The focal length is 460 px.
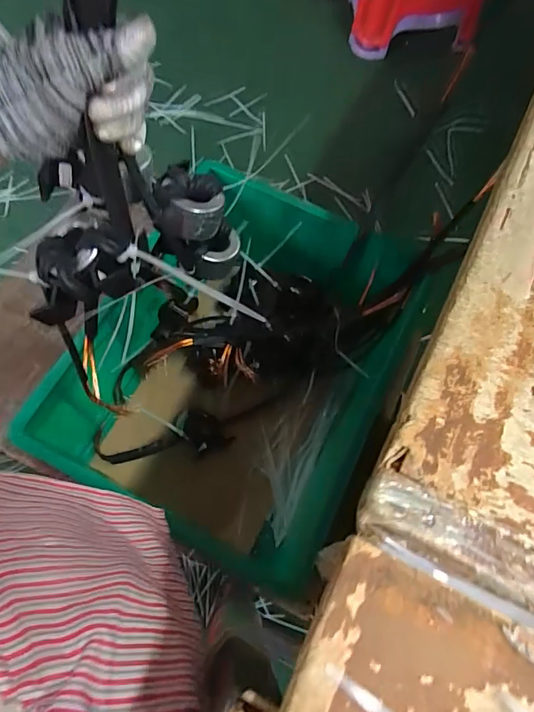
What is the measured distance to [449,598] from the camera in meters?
0.22

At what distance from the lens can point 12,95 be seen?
267 millimetres

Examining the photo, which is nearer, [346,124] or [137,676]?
[137,676]

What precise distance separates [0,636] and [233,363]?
20.47 inches

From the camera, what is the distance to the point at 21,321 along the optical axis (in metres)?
0.84

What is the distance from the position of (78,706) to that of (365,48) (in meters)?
1.58

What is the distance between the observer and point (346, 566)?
22.5cm

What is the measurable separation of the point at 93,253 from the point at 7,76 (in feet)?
0.46

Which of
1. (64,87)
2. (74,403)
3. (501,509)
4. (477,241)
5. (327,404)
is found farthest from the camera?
(327,404)

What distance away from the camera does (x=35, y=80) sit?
0.843 ft

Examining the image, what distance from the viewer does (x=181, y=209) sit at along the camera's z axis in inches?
16.87

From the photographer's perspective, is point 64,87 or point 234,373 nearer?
point 64,87

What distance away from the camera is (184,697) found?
31.3 centimetres

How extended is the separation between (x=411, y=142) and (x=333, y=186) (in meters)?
0.32

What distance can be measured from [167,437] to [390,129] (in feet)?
3.64

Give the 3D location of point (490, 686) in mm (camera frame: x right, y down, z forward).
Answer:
(100, 149, 213)

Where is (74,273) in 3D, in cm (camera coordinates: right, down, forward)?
(-16.2, -6.9, 37.9)

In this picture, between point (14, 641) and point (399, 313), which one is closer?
point (14, 641)

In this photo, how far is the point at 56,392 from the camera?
0.60 metres

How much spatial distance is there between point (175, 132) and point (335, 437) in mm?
923

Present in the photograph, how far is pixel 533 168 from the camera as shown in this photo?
1.062 feet

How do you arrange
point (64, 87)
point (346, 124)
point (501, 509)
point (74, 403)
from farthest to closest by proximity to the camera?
point (346, 124) > point (74, 403) > point (64, 87) > point (501, 509)

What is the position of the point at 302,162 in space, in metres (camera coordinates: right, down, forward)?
(0.103, -0.584, 1.413)
